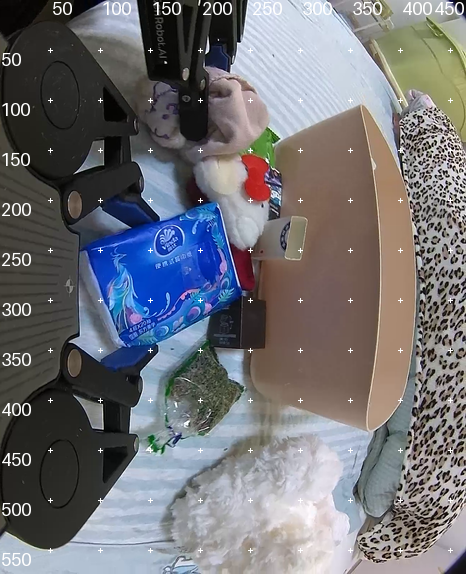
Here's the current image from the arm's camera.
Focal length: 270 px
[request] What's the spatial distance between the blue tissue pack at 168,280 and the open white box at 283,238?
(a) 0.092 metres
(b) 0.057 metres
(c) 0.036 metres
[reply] a
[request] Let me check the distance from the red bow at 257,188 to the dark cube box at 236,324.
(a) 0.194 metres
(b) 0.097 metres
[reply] b
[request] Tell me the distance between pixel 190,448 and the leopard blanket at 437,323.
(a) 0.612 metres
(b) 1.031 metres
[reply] a
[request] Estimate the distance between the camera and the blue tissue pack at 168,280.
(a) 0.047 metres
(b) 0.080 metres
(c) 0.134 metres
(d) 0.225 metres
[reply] c
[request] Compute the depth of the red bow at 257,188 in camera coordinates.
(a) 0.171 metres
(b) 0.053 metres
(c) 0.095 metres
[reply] a
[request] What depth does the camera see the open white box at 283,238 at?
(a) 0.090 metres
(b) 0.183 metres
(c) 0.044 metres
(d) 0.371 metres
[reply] b
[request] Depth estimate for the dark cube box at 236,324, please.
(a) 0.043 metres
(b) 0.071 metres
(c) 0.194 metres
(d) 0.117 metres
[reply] c
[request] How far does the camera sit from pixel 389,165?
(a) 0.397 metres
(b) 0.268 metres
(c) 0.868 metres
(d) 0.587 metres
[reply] b
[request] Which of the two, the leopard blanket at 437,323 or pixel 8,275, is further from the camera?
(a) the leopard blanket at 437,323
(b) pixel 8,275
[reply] a
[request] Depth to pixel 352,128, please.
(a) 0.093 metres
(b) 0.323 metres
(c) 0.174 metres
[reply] c
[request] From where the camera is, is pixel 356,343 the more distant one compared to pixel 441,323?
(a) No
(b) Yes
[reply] a
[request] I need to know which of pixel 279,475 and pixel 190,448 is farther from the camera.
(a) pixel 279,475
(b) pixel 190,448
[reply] b
